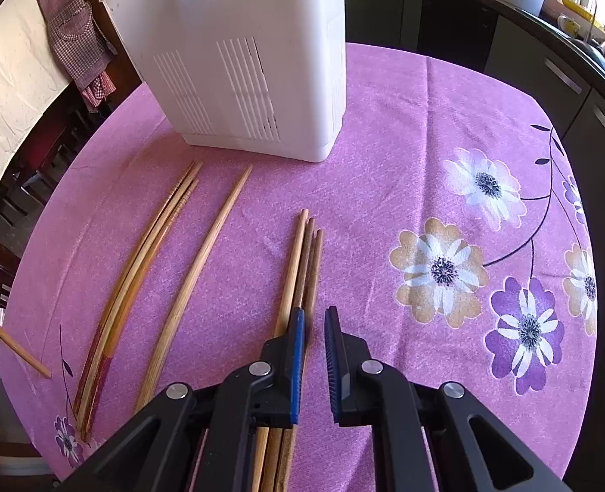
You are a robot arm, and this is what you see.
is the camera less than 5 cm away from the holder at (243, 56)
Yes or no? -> No
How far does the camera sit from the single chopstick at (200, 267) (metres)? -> 0.15 m
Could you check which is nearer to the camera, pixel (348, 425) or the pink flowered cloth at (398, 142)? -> Pixel (348, 425)
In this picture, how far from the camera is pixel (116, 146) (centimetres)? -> 24 cm
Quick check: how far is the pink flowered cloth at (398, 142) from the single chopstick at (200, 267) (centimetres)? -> 16 cm
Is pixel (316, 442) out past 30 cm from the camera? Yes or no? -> No
